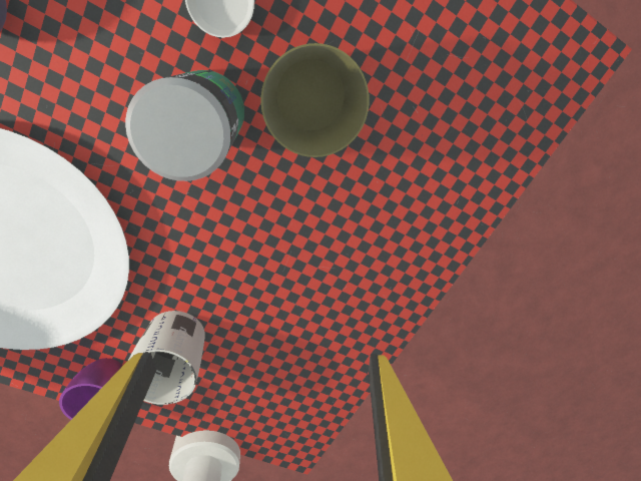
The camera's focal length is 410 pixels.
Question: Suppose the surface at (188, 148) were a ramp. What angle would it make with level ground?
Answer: About 0°

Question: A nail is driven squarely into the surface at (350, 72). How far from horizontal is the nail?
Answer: About 10°

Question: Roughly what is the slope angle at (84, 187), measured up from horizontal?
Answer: About 26°

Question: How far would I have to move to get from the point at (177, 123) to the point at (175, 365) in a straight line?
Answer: About 30.9 centimeters

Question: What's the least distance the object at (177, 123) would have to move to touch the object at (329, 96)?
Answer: About 1.9 centimeters

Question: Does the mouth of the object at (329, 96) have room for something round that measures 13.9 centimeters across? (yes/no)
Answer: No

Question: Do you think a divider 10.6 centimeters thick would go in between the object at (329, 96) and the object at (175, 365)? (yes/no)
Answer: Yes

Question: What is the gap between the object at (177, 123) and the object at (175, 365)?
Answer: About 18.6 centimeters

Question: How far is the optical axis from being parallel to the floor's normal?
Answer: About 25°

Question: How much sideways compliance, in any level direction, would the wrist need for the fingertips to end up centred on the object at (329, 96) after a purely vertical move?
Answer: About 6.2 centimeters

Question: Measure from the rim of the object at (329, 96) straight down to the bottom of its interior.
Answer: About 5.7 centimeters

